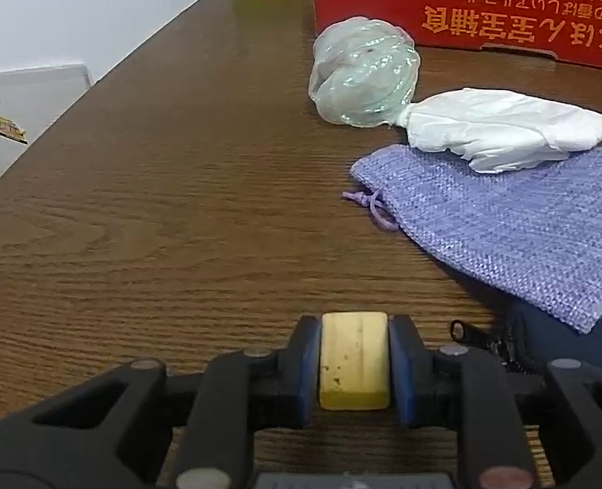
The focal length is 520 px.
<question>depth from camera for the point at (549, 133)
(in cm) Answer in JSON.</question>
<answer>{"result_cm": 20.3}</answer>
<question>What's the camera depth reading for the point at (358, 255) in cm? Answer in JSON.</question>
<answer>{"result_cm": 20.6}</answer>
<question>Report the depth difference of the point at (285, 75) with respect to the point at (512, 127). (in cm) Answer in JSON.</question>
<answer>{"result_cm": 13.7}</answer>
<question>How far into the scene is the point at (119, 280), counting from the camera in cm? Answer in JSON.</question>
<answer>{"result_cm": 20.9}</answer>
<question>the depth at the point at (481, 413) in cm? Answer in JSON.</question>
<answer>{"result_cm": 7.7}</answer>
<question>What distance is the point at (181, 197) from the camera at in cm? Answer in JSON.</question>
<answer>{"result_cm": 25.0}</answer>
